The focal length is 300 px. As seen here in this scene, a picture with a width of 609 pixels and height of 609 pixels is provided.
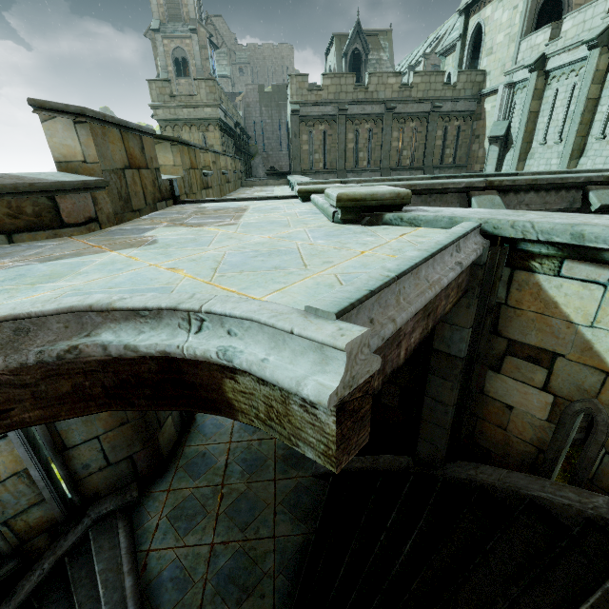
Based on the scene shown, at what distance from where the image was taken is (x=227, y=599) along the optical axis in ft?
13.1

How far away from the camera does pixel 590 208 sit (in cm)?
806

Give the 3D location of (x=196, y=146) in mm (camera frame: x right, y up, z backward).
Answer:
(-3214, 4715, -9062)

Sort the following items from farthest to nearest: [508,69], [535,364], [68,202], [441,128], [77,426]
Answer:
1. [441,128]
2. [508,69]
3. [77,426]
4. [68,202]
5. [535,364]

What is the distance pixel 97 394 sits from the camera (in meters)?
1.75

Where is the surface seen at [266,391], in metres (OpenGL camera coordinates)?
(-0.18, -0.42, -1.47)

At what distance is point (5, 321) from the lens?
1523mm

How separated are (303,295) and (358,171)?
22855mm

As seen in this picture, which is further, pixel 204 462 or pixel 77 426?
pixel 204 462

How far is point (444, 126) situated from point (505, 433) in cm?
2389

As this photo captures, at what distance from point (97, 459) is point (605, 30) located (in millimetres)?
22158

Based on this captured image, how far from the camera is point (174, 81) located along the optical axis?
120 ft

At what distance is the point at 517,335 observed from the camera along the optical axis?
3326mm

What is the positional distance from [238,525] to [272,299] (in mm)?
4789

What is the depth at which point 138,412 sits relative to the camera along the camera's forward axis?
5000 millimetres

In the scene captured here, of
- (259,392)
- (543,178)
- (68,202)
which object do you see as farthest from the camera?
(543,178)

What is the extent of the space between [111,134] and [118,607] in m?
6.45

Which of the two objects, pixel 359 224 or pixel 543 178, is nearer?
pixel 359 224

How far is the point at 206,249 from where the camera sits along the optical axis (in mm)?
2869

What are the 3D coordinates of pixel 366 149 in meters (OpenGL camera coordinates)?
(4.44, 11.01, -21.69)

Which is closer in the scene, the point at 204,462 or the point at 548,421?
the point at 548,421

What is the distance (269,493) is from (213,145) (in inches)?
816

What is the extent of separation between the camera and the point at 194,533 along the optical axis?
4.75 m
